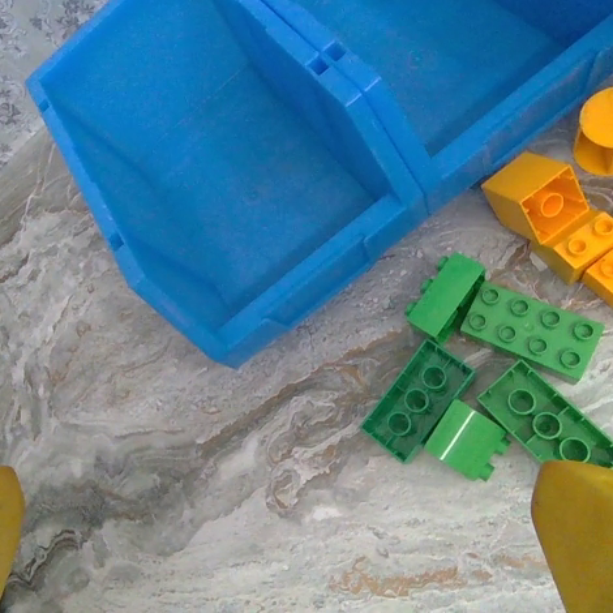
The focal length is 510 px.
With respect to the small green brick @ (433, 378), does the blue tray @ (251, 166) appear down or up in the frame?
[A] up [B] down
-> [A] up
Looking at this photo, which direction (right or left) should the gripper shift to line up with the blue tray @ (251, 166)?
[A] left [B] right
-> [A] left
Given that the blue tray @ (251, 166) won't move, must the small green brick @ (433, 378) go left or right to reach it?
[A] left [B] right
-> [A] left
